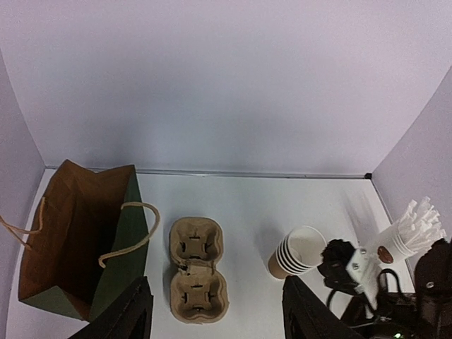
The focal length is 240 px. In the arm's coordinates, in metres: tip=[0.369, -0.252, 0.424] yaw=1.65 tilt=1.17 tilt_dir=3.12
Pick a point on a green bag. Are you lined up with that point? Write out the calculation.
Green bag: pixel (83, 222)
Where the gripper would land, going straight down: (173, 327)
Gap right in the image ≈ -0.182 m
Gap up in the image ≈ 0.149 m
Image right, in the arm's axes = (cos(yaw), sin(yaw)) = (cos(1.65), sin(1.65)) = (-0.079, 0.997)
Image up, in the arm's axes = (-sin(yaw), cos(yaw)) = (-0.997, -0.079)
Move = gap right × image right + gap up × image up = -0.182 × (-0.079, 0.997) + 0.149 × (-0.997, -0.079) = (-0.134, -0.193) m
New position = tip + move = (0.369, -0.252) + (-0.134, -0.193) = (0.235, -0.445) m
Length of the move = √((-0.134)² + (-0.193)²) = 0.235 m
Lined up (within 0.02 m)? 0.235 ≥ 0.02, so no
